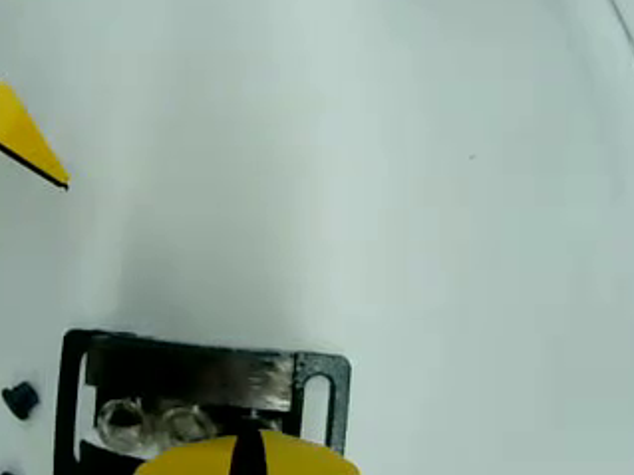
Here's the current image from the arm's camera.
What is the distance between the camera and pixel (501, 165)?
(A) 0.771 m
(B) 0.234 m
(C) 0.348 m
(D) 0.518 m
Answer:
(B)
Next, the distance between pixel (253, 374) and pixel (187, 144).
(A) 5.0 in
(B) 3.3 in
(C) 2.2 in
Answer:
(A)
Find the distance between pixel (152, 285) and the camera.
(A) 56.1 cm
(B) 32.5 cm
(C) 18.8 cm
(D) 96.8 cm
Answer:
(C)
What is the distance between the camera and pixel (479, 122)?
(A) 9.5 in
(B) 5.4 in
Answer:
(A)
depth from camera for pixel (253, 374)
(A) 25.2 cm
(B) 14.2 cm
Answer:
(B)
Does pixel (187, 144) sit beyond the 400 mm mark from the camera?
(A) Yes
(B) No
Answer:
(B)
